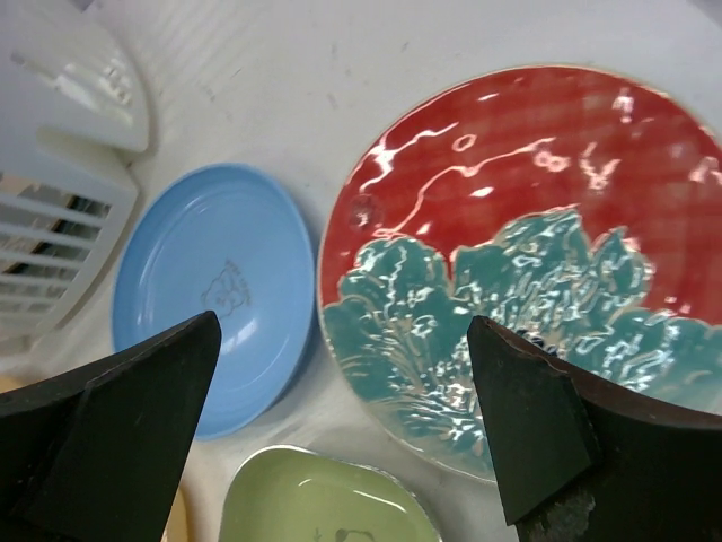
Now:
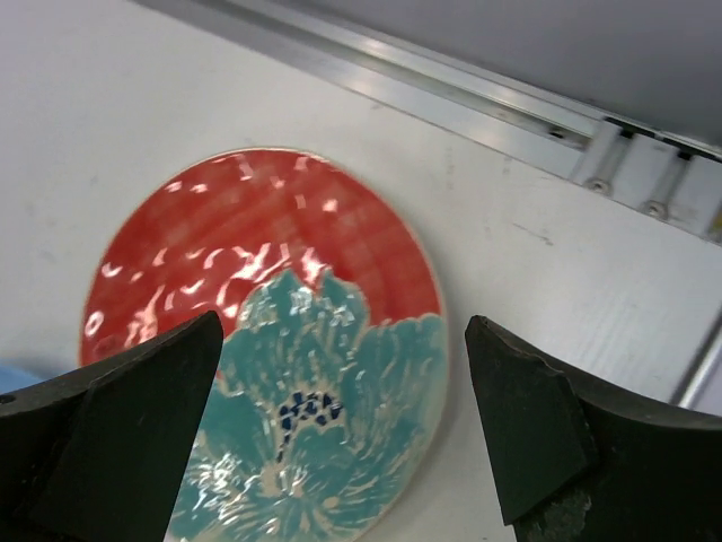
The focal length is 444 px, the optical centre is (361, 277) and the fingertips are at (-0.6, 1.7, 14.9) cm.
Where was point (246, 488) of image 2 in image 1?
[434, 390]
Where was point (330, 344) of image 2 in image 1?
[583, 303]
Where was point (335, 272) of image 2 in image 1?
[627, 236]
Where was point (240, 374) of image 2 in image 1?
[472, 285]
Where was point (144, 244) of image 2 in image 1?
[441, 125]
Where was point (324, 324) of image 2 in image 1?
[587, 281]
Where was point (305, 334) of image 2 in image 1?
[560, 282]
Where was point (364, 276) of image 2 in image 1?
[663, 254]
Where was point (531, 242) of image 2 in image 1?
out of view
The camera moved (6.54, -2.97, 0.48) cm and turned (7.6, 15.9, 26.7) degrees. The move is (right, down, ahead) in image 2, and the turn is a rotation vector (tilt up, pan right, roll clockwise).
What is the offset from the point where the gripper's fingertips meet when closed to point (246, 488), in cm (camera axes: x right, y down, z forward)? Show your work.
Same point in image 1: (434, 390)
Lens distortion: small
With the camera's turn undone = (434, 390) rotated by (-7.6, -15.9, -26.7) degrees = (372, 432)
Shift in x = 372 - 246 = 126 px
Pixels from centre = 372 - 361 = 11 px
Depth = (focal length * move right - pixels from centre * move ahead) / shift = (444 * 6.54 - 11 * 0.48) / 126 = (2903.76 - 5.28) / 126 = 2898.48 / 126 = 23.0 cm
Right of the camera = (x - centre x) * depth / focal length = (246 - 361) * 23.0 / 444 = -6.0 cm
Down from the camera = (y - centre y) * depth / focal length = (488 - 277) * 23.0 / 444 = 10.9 cm
From the fingertips = (right, down, depth) - fingertips = (-6.0, 10.9, 23.0) - (-0.6, 1.7, 14.9) = (-5.4, 9.2, 8.1) cm
Would closing now pinch that exact spot? no
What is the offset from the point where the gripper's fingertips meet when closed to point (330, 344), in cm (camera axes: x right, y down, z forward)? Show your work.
Same point in image 1: (583, 303)
Lens distortion: small
With the camera's turn undone = (583, 303) rotated by (-7.6, -15.9, -26.7) degrees = (451, 289)
Shift in x = 451 - 330 = 121 px
Pixels from centre = 451 - 361 = 90 px
Depth = (focal length * move right - pixels from centre * move ahead) / shift = (444 * 6.54 - 90 * 0.48) / 121 = (2903.76 - 43.2) / 121 = 2860.56 / 121 = 23.6 cm
Right of the camera = (x - centre x) * depth / focal length = (330 - 361) * 23.6 / 444 = -1.6 cm
Down from the camera = (y - centre y) * depth / focal length = (344 - 277) * 23.6 / 444 = 3.6 cm
From the fingertips = (right, down, depth) - fingertips = (-1.6, 3.6, 23.6) - (-0.6, 1.7, 14.9) = (-1.0, 1.9, 8.7) cm
Would closing now pinch that exact spot? no
